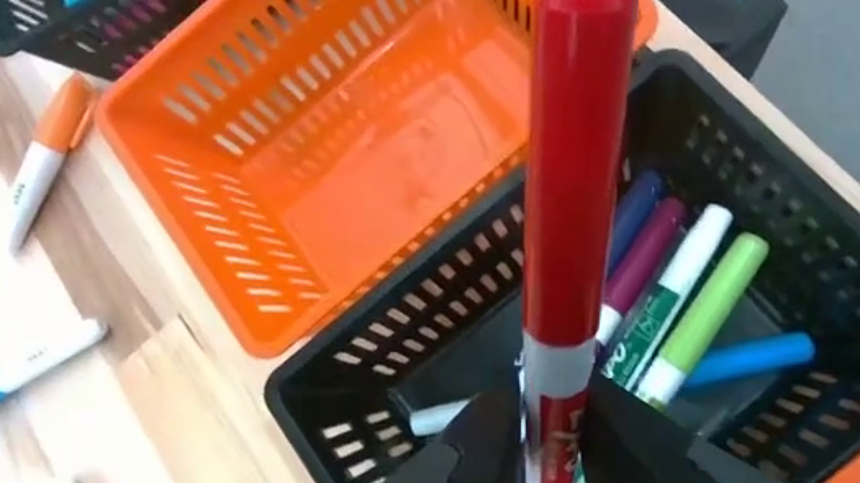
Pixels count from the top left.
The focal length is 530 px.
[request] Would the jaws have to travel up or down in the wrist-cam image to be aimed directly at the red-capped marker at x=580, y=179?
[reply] up
